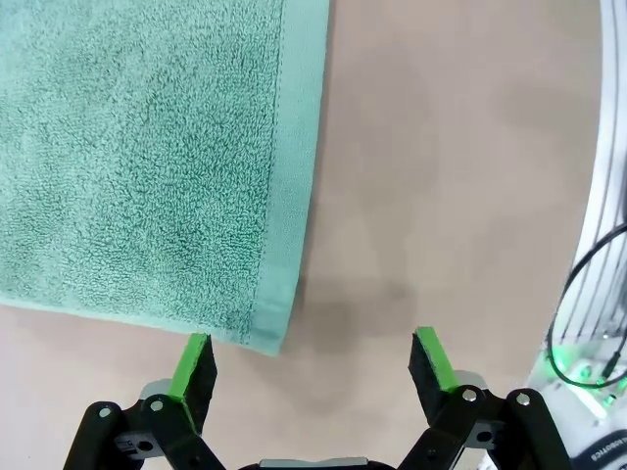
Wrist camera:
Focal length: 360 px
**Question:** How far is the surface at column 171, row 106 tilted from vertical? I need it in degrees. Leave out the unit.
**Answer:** 89

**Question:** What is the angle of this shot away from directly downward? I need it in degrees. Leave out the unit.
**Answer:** 18

